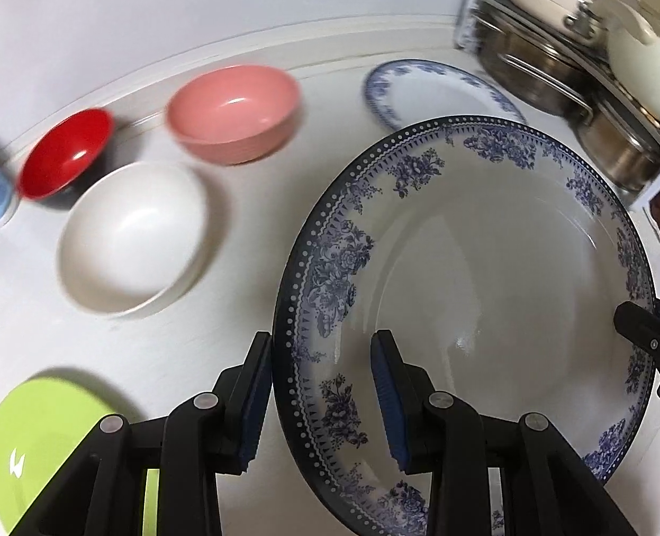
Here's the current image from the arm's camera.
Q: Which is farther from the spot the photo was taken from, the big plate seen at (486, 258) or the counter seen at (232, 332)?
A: The counter
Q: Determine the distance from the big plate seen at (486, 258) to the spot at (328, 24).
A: 36.1 cm
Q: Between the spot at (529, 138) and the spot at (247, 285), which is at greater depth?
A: The spot at (247, 285)
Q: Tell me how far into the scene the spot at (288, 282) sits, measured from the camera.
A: 11.8 cm
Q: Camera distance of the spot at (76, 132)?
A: 23.5 cm
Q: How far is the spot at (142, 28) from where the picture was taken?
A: 22.4 cm
